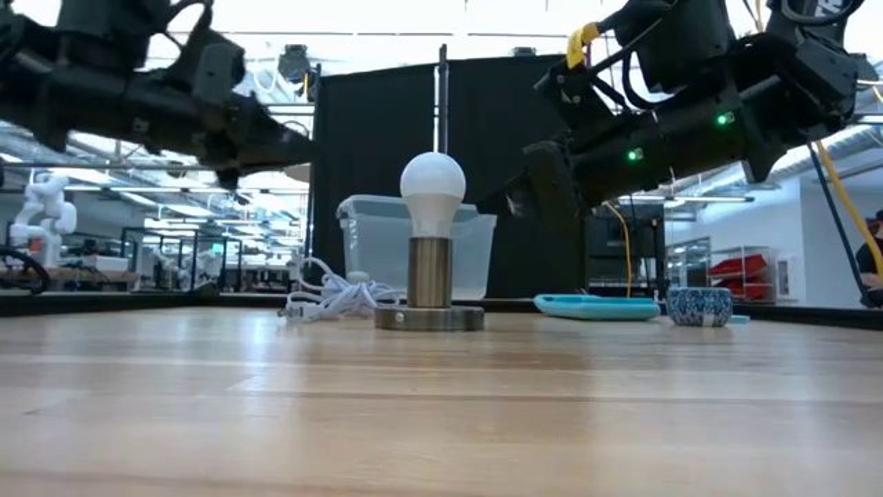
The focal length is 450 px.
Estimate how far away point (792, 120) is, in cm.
30.5
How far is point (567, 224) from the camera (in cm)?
28.9
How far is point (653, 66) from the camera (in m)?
0.316
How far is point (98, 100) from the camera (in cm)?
34.6
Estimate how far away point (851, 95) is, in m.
0.298
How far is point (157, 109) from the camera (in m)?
0.358
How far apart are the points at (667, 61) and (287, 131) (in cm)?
30.9
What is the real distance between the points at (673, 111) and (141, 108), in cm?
39.9
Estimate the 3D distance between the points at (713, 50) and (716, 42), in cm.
0.6
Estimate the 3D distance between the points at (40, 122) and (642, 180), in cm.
45.2
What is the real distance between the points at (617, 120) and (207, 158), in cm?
34.1
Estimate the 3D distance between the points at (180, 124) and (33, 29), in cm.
12.1
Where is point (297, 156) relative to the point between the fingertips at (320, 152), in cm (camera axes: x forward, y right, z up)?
-1.6, -1.7, -0.7
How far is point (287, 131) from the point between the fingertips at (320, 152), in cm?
3.5
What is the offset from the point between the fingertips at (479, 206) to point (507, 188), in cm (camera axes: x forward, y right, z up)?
-2.9, 2.1, 1.2
